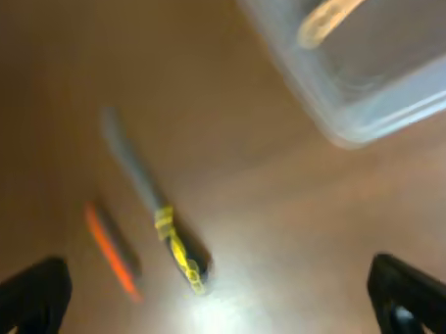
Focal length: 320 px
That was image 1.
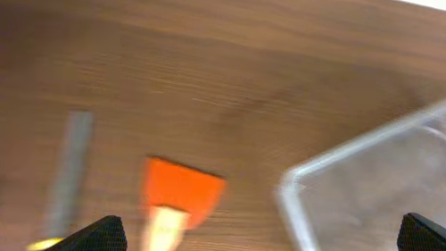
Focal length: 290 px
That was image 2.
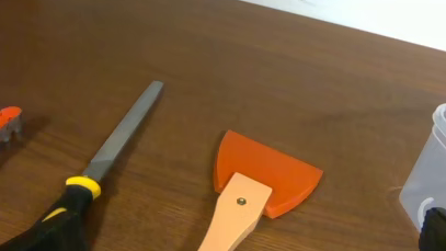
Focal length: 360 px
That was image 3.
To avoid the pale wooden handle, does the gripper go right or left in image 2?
right

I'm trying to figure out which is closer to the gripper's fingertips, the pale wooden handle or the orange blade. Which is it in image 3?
pale wooden handle

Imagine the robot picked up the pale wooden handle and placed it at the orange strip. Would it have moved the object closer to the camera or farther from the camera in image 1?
farther

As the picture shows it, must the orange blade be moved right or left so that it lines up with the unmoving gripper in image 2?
right

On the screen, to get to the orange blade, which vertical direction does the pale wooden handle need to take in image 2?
up

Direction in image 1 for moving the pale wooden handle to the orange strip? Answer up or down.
down

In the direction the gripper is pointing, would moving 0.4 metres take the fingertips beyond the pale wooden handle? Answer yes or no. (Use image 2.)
Yes

